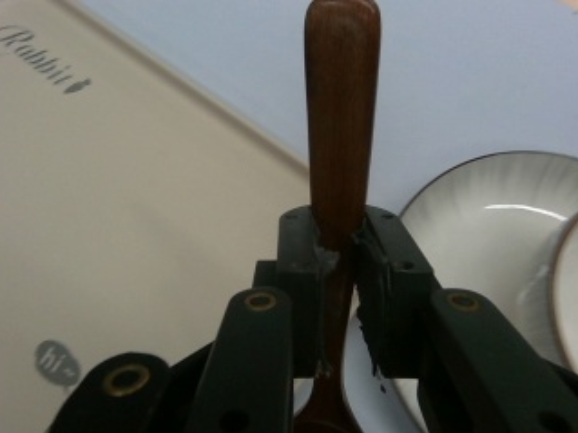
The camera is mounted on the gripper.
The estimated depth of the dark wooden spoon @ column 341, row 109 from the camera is 83 millimeters.
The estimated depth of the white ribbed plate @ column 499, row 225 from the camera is 233 millimeters.
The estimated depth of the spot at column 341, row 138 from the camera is 86 millimeters.
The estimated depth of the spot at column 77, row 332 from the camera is 233 millimeters.
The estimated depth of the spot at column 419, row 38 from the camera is 294 millimeters.
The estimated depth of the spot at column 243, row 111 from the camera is 280 millimeters.
